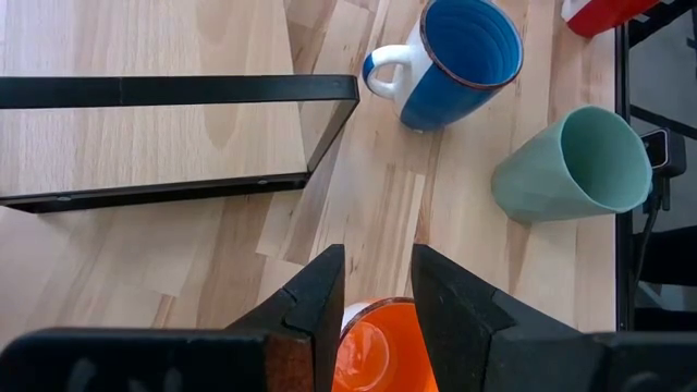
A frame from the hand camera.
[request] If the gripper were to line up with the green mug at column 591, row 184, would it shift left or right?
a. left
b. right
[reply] b. right
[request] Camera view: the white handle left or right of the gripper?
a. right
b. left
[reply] a. right
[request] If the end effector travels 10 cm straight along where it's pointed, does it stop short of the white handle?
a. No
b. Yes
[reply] b. Yes
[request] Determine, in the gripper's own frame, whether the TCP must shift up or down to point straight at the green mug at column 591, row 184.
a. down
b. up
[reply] a. down
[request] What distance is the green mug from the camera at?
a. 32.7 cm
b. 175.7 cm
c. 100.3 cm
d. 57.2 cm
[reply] a. 32.7 cm
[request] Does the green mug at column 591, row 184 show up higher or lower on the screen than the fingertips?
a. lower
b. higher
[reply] b. higher
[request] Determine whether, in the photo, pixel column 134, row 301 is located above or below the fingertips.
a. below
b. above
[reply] a. below
